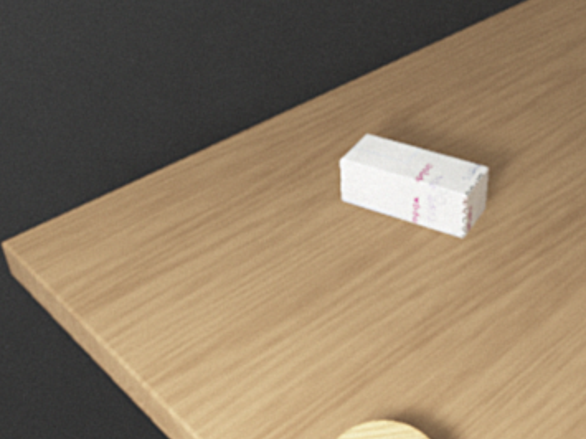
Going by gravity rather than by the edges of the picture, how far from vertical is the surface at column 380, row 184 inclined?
Roughly 0 degrees.

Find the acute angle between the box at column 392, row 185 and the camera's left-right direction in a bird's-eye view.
Roughly 32 degrees.

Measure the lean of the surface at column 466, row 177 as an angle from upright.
Roughly 89 degrees.

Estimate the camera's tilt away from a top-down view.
Roughly 53 degrees.

